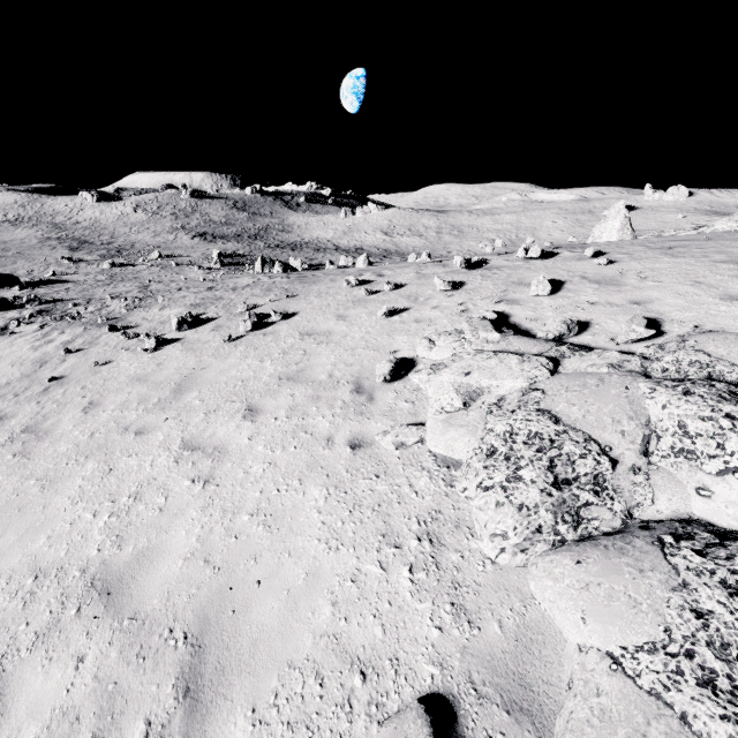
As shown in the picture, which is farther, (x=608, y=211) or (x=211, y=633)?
(x=608, y=211)

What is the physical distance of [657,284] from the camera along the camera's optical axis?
24.5 feet

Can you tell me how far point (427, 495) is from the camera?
165 inches

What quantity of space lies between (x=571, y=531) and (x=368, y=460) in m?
2.39

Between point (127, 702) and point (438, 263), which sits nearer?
point (127, 702)

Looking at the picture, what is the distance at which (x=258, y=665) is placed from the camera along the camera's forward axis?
10.3 feet

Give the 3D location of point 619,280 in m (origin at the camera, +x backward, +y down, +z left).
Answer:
(-8.00, -1.91, -5.44)

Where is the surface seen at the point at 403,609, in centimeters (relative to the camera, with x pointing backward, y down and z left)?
(-327, 213, -30)

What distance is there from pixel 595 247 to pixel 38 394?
15606 millimetres

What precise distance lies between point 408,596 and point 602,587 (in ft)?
5.15

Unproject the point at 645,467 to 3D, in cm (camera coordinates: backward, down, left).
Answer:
(-370, 99, -277)

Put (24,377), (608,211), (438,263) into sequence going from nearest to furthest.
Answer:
(24,377)
(438,263)
(608,211)

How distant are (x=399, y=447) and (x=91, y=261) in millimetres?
53294

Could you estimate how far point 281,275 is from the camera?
76.6 ft

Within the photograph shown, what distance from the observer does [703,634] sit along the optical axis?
2.44m

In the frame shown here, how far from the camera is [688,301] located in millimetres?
6578

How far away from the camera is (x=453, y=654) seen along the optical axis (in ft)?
9.55

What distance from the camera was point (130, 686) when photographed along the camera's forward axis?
3.21 m

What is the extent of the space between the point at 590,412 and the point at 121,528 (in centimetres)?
596

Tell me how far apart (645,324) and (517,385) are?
2.63 m

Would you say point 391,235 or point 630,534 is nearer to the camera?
point 630,534

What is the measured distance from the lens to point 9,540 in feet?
16.3

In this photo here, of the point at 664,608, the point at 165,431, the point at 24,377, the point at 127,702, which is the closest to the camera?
the point at 664,608
